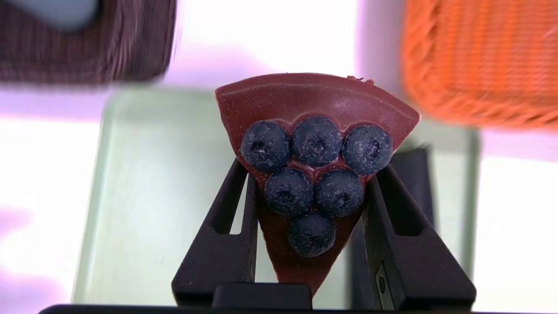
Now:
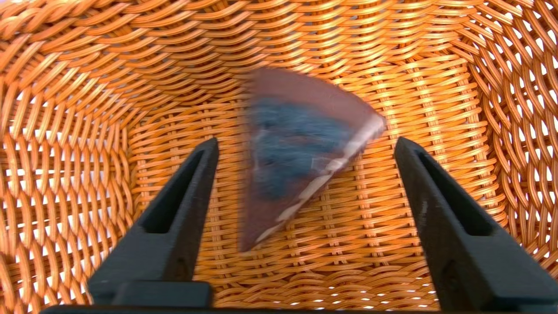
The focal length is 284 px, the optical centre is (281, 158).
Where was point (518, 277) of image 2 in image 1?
on the gripper
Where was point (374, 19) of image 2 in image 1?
out of view
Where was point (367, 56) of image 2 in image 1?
out of view
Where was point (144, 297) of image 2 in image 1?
on the gripper
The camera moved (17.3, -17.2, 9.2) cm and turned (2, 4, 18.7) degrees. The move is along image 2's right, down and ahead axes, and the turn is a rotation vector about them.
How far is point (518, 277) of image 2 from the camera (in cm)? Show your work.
In image 1: it moves with the camera, so can't triangulate
Depth ≈ 6.3 cm
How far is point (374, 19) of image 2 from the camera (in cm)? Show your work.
In image 1: out of view, so can't triangulate
Depth ≈ 15.8 cm
